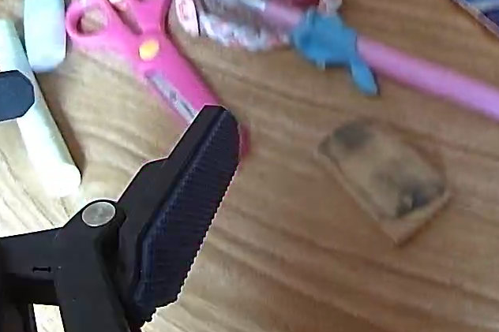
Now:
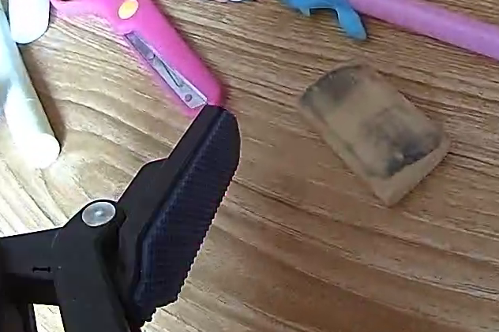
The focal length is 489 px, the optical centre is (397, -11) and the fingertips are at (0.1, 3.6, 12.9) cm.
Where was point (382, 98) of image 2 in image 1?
[392, 150]
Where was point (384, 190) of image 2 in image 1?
[393, 230]
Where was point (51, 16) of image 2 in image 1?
[68, 47]
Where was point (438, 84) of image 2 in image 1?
[442, 139]
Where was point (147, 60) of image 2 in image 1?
[167, 99]
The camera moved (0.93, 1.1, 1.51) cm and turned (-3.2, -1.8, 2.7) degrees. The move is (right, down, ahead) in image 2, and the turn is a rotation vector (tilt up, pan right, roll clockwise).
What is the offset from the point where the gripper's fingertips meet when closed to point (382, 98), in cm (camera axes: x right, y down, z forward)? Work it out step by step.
Same point in image 1: (392, 150)
Lens distortion: small
With the camera's turn undone = (392, 150) rotated by (3.2, 1.8, -2.7) degrees = (414, 120)
Shift in x = 414 - 382 = 32 px
Pixels from centre = 414 - 397 = 17 px
Depth = (focal length * move right - pixels from centre * move ahead) / shift = (489 * 0.93 - 17 * 1.51) / 32 = (454.77 - 25.67) / 32 = 429.1 / 32 = 13.4 cm
Right of the camera = (x - centre x) * depth / focal length = (382 - 397) * 13.4 / 489 = -0.4 cm
Down from the camera = (y - centre y) * depth / focal length = (98 - (-11)) * 13.4 / 489 = 3.0 cm
From the fingertips = (right, down, depth) - fingertips = (-0.4, 3.0, 13.4) - (0.1, 3.6, 12.9) = (-0.5, -0.6, 0.5) cm
Between the fingers? maybe
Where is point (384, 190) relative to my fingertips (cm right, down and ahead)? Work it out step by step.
Same point in image 1: (393, 230)
Lens distortion: large, but it mostly cancels out here
With the camera's turn undone = (393, 230) rotated by (3.2, 1.8, -2.7) degrees = (419, 197)
Shift in x = 419 - 384 = 35 px
Pixels from centre = 419 - 397 = 22 px
Depth = (focal length * move right - pixels from centre * move ahead) / shift = (489 * 0.93 - 22 * 1.51) / 35 = (454.77 - 33.22) / 35 = 421.55 / 35 = 12.0 cm
Right of the camera: about -0.3 cm
Down from the camera: about 5.3 cm
From the fingertips = (right, down, depth) - fingertips = (-0.3, 5.3, 12.0) - (0.1, 3.6, 12.9) = (-0.4, 1.7, -0.9) cm
Between the fingers? maybe
